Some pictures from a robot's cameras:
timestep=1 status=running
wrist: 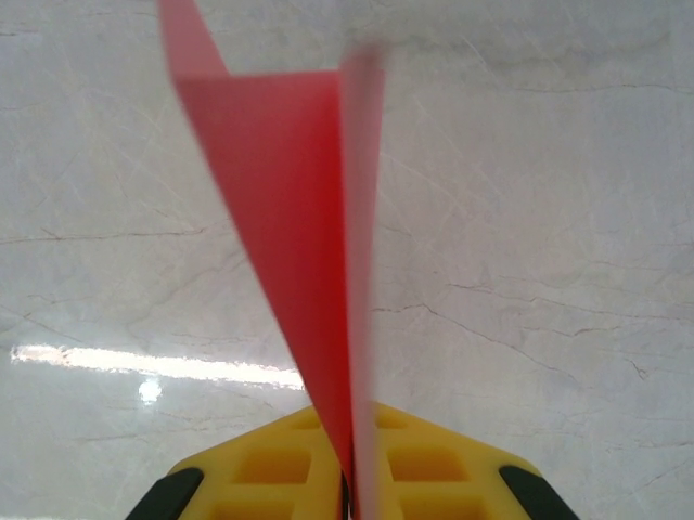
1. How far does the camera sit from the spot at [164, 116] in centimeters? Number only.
17.7
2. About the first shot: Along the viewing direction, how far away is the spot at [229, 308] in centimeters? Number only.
20.1
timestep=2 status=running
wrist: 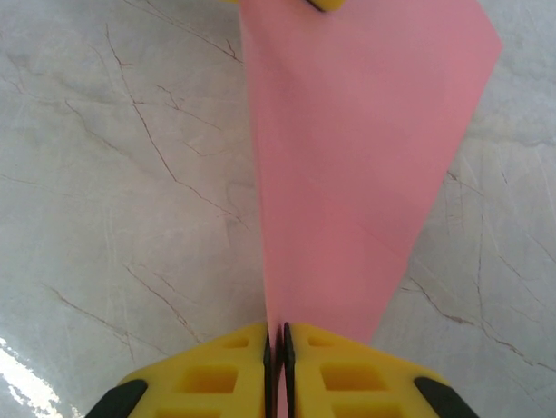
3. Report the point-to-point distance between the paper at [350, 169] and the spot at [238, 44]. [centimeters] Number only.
6.2
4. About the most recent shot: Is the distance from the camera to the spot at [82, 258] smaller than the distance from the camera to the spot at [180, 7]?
Yes.
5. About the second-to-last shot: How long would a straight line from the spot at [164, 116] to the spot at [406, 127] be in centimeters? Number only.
10.5
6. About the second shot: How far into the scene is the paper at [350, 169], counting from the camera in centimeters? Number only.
13.2
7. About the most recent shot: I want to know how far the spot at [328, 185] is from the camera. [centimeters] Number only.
12.9
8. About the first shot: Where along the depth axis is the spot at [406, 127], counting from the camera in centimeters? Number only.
19.3
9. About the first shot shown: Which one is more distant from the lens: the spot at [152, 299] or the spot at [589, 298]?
spot at [589, 298]
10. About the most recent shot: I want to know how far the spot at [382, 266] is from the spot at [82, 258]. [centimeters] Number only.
10.0
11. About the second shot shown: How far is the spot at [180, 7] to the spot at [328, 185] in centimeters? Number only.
8.5
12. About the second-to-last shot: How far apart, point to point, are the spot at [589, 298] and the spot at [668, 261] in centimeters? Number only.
4.9
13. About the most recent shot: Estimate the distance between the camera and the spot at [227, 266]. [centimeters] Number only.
11.7
